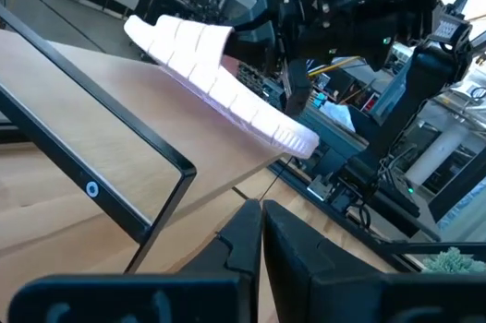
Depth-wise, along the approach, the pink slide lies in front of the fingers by 13 cm.
